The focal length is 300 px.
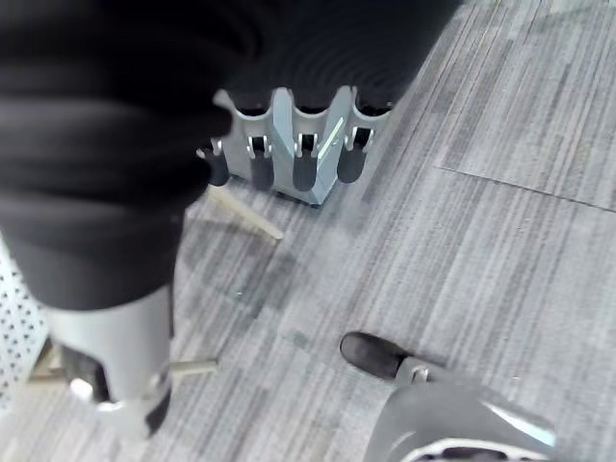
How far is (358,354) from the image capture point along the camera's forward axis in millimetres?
543

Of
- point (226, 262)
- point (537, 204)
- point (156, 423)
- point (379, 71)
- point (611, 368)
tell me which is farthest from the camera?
point (226, 262)

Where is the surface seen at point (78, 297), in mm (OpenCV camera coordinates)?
(-56, 12, 75)

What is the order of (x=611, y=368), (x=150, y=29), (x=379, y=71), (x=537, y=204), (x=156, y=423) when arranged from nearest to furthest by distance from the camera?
(x=150, y=29) < (x=379, y=71) < (x=156, y=423) < (x=611, y=368) < (x=537, y=204)

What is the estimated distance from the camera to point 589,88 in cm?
60.1

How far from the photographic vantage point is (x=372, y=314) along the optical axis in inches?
22.38

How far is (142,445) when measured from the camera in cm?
62.9

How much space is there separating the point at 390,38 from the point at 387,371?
0.537 meters

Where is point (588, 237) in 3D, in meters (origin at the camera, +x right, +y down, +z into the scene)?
(0.483, -0.018, 0.505)

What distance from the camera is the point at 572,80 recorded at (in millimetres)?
620

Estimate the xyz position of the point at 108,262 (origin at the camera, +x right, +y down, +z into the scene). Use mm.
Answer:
(-46, 3, 71)

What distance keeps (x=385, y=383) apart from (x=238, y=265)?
39.0 cm

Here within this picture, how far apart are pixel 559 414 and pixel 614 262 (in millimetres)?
259

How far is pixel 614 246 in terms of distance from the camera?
0.490 meters

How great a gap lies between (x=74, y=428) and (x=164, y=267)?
901mm

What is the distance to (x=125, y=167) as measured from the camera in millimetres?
60

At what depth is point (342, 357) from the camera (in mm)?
564

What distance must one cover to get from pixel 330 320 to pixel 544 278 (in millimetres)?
369

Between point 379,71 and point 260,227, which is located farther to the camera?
point 260,227

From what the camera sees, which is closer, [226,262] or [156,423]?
[156,423]

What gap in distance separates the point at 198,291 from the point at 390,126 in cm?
59.1

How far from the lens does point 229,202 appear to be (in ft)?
1.640

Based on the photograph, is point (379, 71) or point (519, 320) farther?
point (519, 320)
